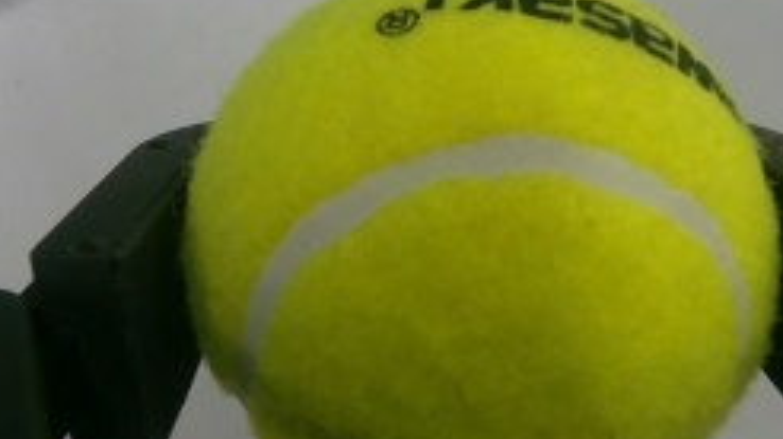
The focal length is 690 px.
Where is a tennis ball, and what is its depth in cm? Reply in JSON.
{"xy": [482, 252], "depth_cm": 6.0}
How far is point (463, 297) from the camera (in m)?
0.061
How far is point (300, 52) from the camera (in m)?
0.071
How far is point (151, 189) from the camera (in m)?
0.082
